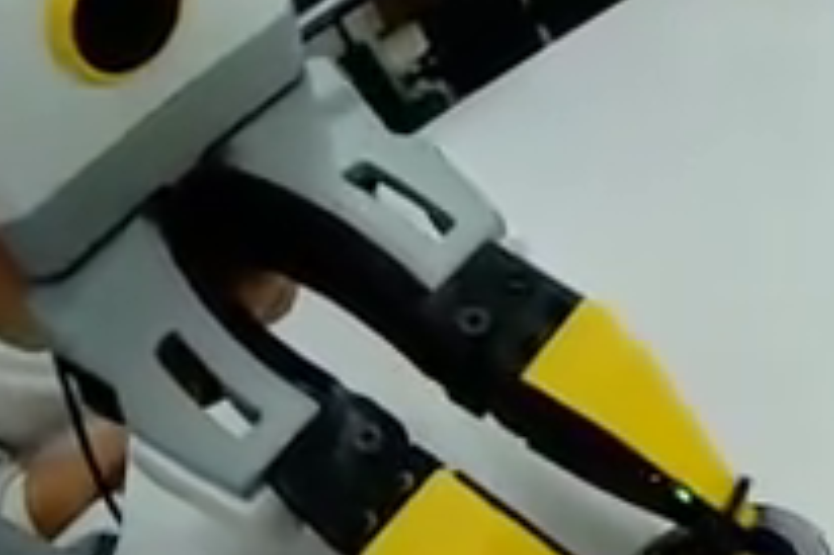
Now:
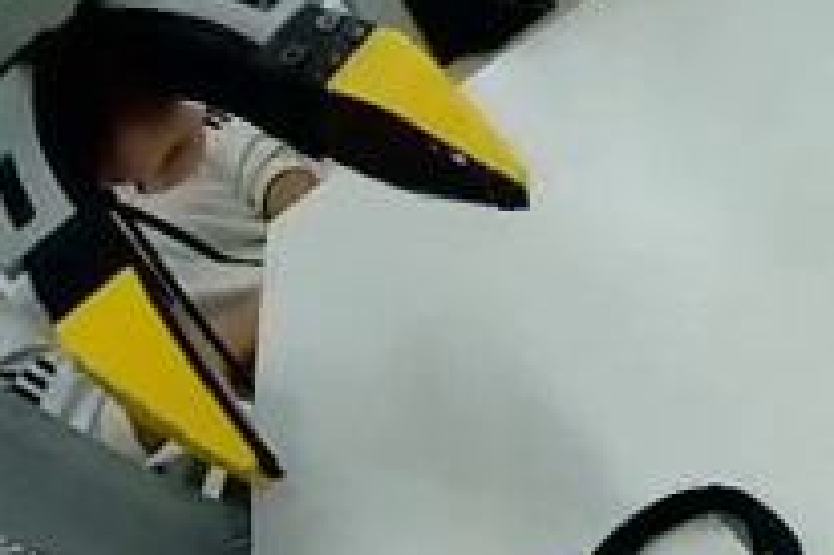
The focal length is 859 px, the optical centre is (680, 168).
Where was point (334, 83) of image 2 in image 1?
moved
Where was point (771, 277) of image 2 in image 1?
hidden
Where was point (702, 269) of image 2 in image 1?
hidden
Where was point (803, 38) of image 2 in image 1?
[595, 173]
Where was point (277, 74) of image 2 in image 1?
moved
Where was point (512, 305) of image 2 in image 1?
hidden
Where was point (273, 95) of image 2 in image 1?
moved
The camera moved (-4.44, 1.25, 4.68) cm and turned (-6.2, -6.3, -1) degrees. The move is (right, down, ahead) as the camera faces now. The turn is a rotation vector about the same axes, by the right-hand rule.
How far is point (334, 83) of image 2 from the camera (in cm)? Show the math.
In image 1: it moved, so can't triangulate
Depth by eye: about 16.8 cm
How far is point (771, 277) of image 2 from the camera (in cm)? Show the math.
In image 1: hidden, so can't triangulate
Depth by eye: about 21.5 cm
